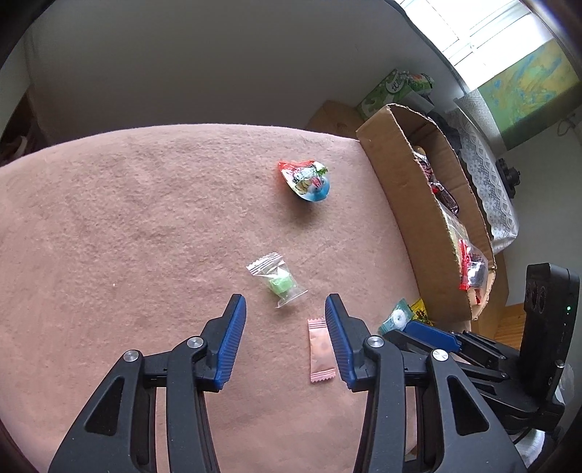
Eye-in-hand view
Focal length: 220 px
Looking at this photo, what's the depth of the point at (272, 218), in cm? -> about 16.6 cm
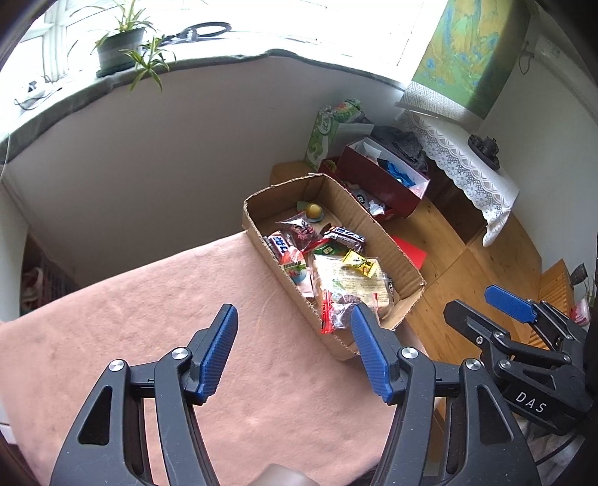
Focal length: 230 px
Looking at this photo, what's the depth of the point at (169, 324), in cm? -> about 25.8 cm
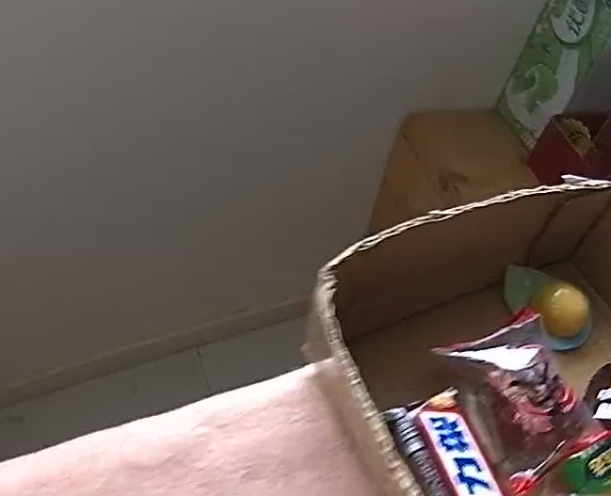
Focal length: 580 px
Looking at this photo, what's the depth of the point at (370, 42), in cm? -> about 64.9 cm
